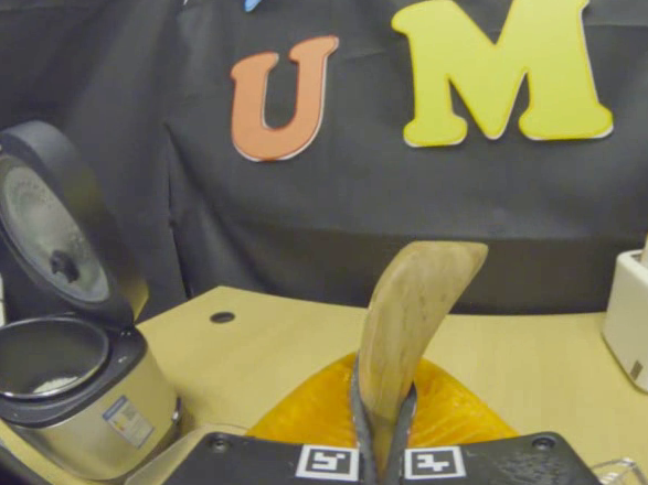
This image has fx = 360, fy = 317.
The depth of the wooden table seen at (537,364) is 41.7 centimetres.
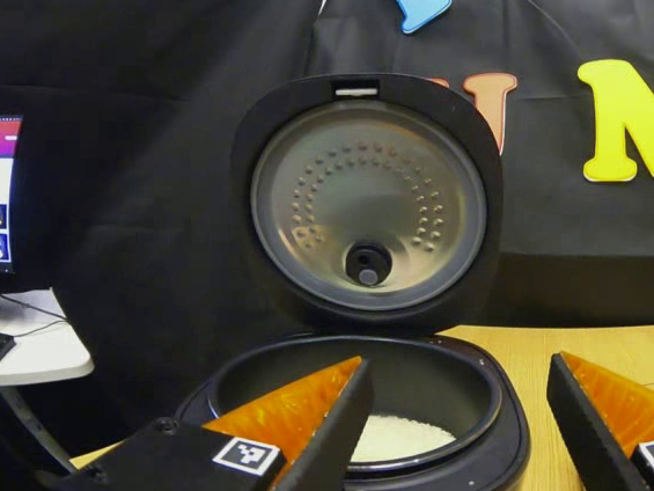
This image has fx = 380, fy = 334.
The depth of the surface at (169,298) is 87.0 centimetres.
